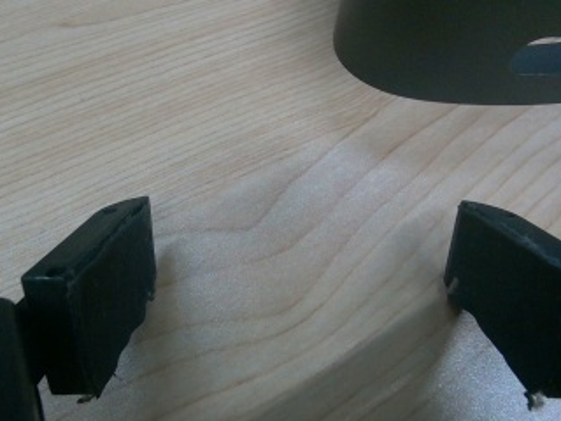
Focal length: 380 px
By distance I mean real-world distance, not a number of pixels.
How much distance lies between the spot at <258, 316> and the spot at <460, 383>, point to point?
Answer: About 2.7 inches, straight-line.
I need to know which of the spot at <258, 316> and the spot at <497, 304> is farther from the camera.
Answer: The spot at <258, 316> is the more distant one.
Is the distance from the camera to the spot at <272, 197> greater than the distance to the spot at <460, 383>? Yes or no?
Answer: Yes
closer one? the spot at <421, 285> / the spot at <335, 155>
Answer: The spot at <421, 285> is closest.
The spot at <404, 67> — depth?
Answer: 6.6 inches.
